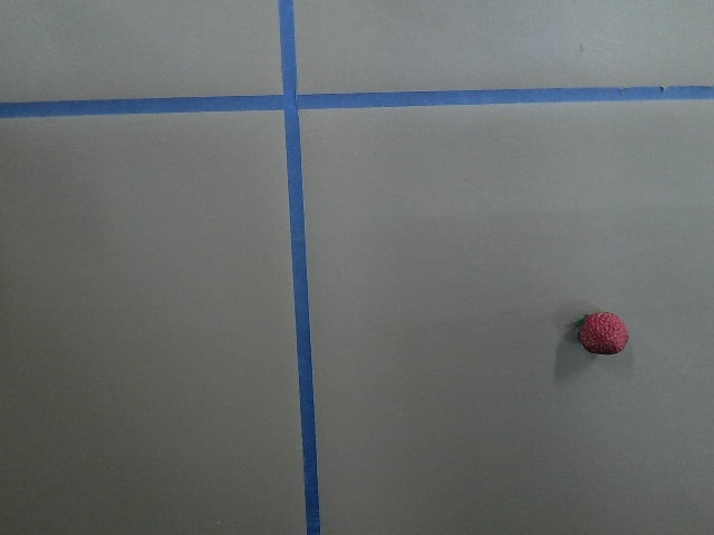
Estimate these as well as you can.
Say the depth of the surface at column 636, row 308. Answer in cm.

about 38.0 cm

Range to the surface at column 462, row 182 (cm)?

about 36.3 cm

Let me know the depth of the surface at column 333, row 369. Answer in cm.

about 36.6 cm

